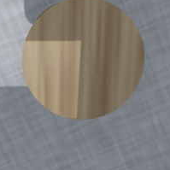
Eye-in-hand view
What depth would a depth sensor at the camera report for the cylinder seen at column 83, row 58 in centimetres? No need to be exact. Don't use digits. twelve centimetres
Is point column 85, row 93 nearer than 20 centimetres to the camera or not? yep
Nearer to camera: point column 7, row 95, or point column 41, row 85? point column 41, row 85
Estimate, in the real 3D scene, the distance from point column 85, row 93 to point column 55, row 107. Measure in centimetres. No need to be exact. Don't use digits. one centimetre
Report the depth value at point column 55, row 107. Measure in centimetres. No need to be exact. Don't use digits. twelve centimetres
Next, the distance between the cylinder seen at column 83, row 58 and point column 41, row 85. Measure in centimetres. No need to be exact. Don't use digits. two centimetres
